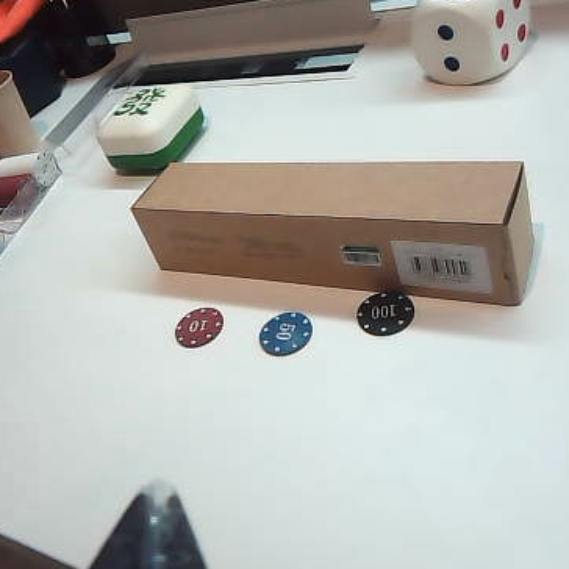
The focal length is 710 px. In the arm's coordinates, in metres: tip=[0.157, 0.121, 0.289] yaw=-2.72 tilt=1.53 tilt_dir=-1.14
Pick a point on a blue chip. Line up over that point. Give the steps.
Blue chip: at (288, 333)
Spot straight below the gripper: below the image
Gap right in the image ≈ -0.042 m
Gap up in the image ≈ 0.310 m
Image right, in the arm's axes = (cos(yaw), sin(yaw)) = (cos(-2.72), sin(-2.72)) = (-0.912, -0.409)
Image up, in the arm's axes = (-sin(yaw), cos(yaw)) = (0.409, -0.912)
Move = gap right × image right + gap up × image up = -0.042 × (-0.912, -0.409) + 0.310 × (0.409, -0.912) = (0.165, -0.266) m
Target = tip + move = (0.157, 0.121) + (0.165, -0.266) = (0.322, -0.145) m
Distance to move = √(0.165² + (-0.266)²) = 0.313 m
Lined up before moving (within 0.02 m)? 0.313 ≥ 0.02, so no
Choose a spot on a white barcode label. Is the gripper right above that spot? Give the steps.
White barcode label: at (436, 266)
Spot straight below the gripper: below the image
Gap right in the image ≈ 0.066 m
Gap up in the image ≈ 0.309 m
Image right, in the arm's axes = (cos(yaw), sin(yaw)) = (cos(-2.72), sin(-2.72)) = (-0.912, -0.409)
Image up, in the arm's axes = (-sin(yaw), cos(yaw)) = (0.409, -0.912)
Move = gap right × image right + gap up × image up = 0.066 × (-0.912, -0.409) + 0.309 × (0.409, -0.912) = (0.066, -0.309) m
Target = tip + move = (0.157, 0.121) + (0.066, -0.309) = (0.223, -0.188) m
Distance to move = √(0.066² + (-0.309)²) = 0.316 m
Lined up (within 0.02 m)? 0.316 ≥ 0.02, so no
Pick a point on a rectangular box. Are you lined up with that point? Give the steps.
Rectangular box: at (339, 227)
Spot straight below the gripper: below the image
Gap right in the image ≈ 0.014 m
Gap up in the image ≈ 0.338 m
Image right, in the arm's axes = (cos(yaw), sin(yaw)) = (cos(-2.72), sin(-2.72)) = (-0.912, -0.409)
Image up, in the arm's axes = (-sin(yaw), cos(yaw)) = (0.409, -0.912)
Move = gap right × image right + gap up × image up = 0.014 × (-0.912, -0.409) + 0.338 × (0.409, -0.912) = (0.125, -0.314) m
Target = tip + move = (0.157, 0.121) + (0.125, -0.314) = (0.282, -0.193) m
Distance to move = √(0.125² + (-0.314)²) = 0.338 m
Lined up (within 0.02 m)? 0.338 ≥ 0.02, so no
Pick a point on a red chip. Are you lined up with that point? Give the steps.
Red chip: at (200, 327)
Spot straight below the gripper: below the image
Gap right in the image ≈ -0.109 m
Gap up in the image ≈ 0.341 m
Image right, in the arm's axes = (cos(yaw), sin(yaw)) = (cos(-2.72), sin(-2.72)) = (-0.912, -0.409)
Image up, in the arm's axes = (-sin(yaw), cos(yaw)) = (0.409, -0.912)
Move = gap right × image right + gap up × image up = -0.109 × (-0.912, -0.409) + 0.341 × (0.409, -0.912) = (0.239, -0.266) m
Target = tip + move = (0.157, 0.121) + (0.239, -0.266) = (0.396, -0.145) m
Distance to move = √(0.239² + (-0.266)²) = 0.358 m
Lined up (within 0.02 m)? 0.358 ≥ 0.02, so no
